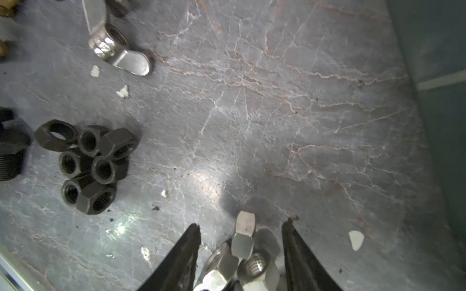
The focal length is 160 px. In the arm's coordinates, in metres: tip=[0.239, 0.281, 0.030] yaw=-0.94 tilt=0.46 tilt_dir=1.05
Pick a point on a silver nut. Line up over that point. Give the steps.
Silver nut: at (220, 266)
Where the gripper would land: (239, 228)
Offset right in the picture ≈ -0.011 m
Offset up in the picture ≈ -0.022 m
Picture right, in the arm's axes = (cos(yaw), sin(yaw)) = (cos(-0.94), sin(-0.94)) = (0.590, -0.808)
Picture up, in the arm's axes = (-sin(yaw), cos(yaw)) = (0.808, 0.590)
Move = offset right × picture right + offset up × picture up = -0.011 × (0.590, -0.808) + (-0.022) × (0.808, 0.590) = (-0.024, -0.004) m
Goal = tip + move = (0.239, 0.281) + (-0.024, -0.004) = (0.215, 0.277) m
Length of the move = √((-0.024)² + (-0.004)²) = 0.024 m
Already lined up (within 0.02 m)? 0.024 ≥ 0.02, so no
